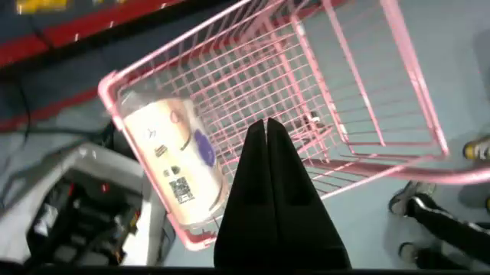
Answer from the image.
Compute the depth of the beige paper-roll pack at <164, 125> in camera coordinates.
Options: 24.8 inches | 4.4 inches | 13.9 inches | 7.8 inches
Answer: 13.9 inches
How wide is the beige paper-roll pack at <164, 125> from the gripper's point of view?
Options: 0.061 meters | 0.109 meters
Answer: 0.109 meters
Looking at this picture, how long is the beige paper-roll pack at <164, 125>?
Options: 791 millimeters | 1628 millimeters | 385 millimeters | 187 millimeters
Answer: 187 millimeters
